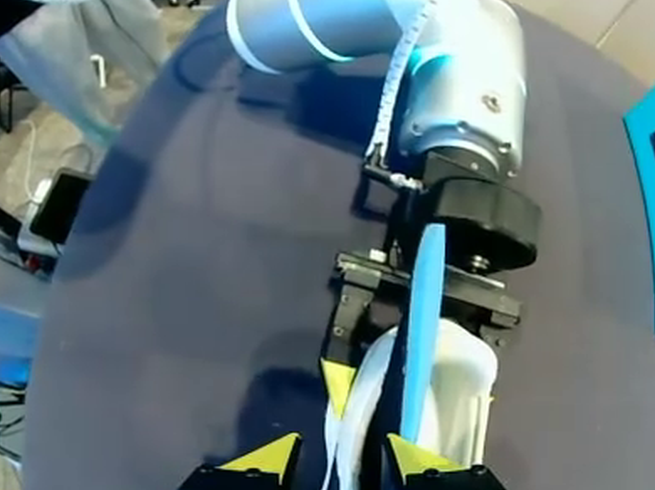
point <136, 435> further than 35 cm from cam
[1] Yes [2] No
2
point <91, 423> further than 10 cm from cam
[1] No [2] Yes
2
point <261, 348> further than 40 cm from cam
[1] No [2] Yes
1
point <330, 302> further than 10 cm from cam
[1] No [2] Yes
2
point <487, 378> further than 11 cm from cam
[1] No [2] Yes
2
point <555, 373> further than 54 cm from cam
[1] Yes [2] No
2
